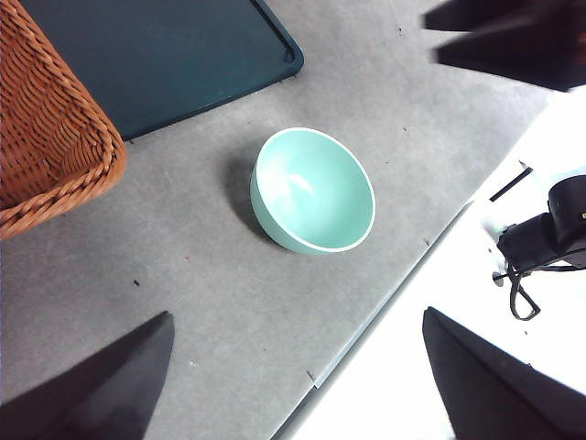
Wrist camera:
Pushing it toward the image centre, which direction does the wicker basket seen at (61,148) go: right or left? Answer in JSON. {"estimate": "right"}
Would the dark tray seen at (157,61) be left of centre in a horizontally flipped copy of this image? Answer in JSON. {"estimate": "no"}
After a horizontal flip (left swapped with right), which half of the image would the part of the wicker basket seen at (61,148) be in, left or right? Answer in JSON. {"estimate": "right"}
